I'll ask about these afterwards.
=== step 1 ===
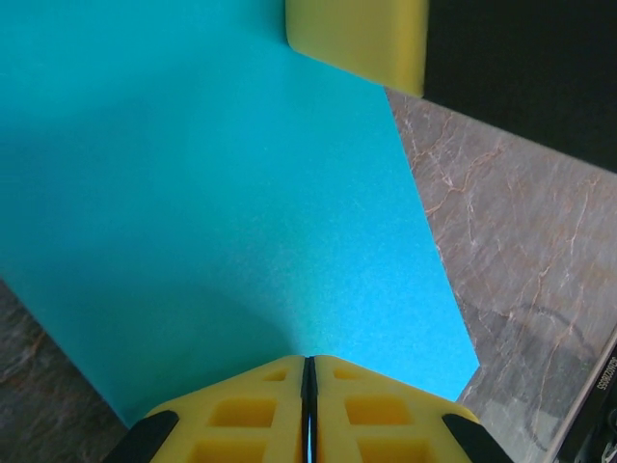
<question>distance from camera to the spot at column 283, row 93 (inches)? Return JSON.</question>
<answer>{"answer_in": 3.2}</answer>
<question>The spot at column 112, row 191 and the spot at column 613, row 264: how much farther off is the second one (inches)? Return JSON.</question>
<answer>{"answer_in": 9.2}</answer>
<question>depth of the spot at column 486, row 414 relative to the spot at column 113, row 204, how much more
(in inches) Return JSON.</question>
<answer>{"answer_in": 4.6}</answer>
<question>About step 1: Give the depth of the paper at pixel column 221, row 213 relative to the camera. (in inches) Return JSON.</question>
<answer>{"answer_in": 3.0}</answer>
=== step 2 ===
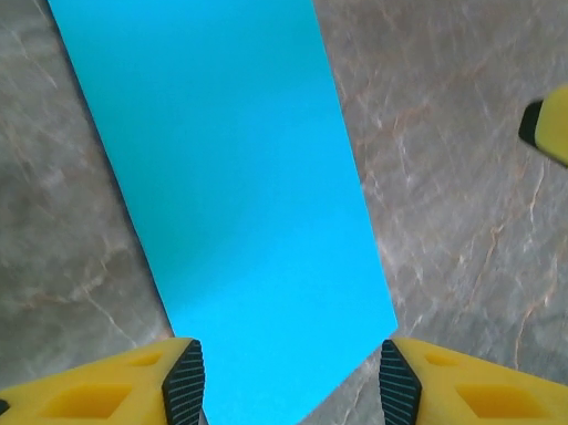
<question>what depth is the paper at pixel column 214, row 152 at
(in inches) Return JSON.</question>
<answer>{"answer_in": 5.6}</answer>
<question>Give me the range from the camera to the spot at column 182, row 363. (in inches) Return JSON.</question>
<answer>{"answer_in": 3.2}</answer>
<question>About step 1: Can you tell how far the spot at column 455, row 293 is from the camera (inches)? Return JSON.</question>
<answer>{"answer_in": 5.6}</answer>
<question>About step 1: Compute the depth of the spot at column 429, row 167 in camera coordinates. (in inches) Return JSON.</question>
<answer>{"answer_in": 4.7}</answer>
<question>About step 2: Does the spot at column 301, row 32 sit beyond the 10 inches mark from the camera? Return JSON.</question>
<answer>{"answer": false}</answer>
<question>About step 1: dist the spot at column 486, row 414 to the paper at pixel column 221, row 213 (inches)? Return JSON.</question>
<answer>{"answer_in": 6.8}</answer>
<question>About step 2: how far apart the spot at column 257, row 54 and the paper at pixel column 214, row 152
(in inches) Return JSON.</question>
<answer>{"answer_in": 1.5}</answer>
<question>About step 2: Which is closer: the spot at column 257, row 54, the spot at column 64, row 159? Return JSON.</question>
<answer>{"answer": "spot at column 64, row 159"}</answer>
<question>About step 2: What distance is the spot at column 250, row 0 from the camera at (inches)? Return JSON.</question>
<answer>{"answer_in": 5.9}</answer>
